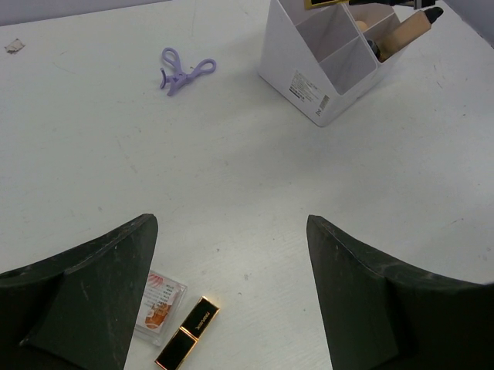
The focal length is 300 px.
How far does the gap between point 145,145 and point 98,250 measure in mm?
330

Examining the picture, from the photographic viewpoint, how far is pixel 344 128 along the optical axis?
462mm

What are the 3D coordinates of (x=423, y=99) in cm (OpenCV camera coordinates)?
(31.0, -15.0, 51.1)

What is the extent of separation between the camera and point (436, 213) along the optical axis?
16.39 inches

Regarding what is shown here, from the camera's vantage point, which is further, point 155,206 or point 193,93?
point 193,93

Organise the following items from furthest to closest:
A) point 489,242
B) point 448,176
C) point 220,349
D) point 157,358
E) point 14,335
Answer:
1. point 448,176
2. point 489,242
3. point 220,349
4. point 157,358
5. point 14,335

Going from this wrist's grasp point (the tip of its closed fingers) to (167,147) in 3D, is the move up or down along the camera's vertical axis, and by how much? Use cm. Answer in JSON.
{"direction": "up", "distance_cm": 7.2}

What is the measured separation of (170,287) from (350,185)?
269 mm

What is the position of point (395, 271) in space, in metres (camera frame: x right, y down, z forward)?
(0.040, 0.022, 0.079)

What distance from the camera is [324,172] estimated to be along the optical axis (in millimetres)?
423

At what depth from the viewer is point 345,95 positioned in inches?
15.61

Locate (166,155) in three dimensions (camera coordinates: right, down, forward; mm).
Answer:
(-100, -42, 404)

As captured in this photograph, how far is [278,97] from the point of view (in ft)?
1.551

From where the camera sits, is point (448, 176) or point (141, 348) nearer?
point (141, 348)

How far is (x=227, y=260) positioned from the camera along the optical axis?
354 mm

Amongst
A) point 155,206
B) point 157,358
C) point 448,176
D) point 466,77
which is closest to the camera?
point 157,358

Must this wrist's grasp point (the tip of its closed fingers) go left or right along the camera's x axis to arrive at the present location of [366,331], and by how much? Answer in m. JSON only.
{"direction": "right", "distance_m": 0.038}

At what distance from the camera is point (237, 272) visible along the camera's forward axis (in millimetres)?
350

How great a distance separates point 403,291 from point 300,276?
0.309m

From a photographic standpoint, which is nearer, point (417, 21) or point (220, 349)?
point (220, 349)

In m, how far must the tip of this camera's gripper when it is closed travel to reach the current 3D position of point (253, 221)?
0.232

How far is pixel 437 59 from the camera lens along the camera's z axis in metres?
0.564

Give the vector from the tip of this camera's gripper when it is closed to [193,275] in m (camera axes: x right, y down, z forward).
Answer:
(-0.048, 0.082, 0.192)

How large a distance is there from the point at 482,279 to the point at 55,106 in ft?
1.999

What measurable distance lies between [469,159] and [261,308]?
0.399 metres

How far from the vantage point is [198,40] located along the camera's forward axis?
1.656 feet
